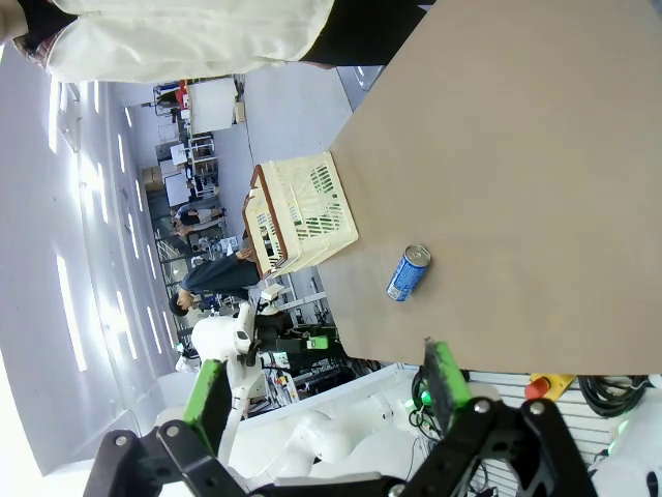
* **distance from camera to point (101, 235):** 168.9 inches
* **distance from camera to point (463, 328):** 26.1 inches
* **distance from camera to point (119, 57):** 20.6 inches
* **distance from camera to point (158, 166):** 206.2 inches
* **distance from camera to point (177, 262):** 211.6 inches
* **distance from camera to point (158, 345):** 204.4 inches
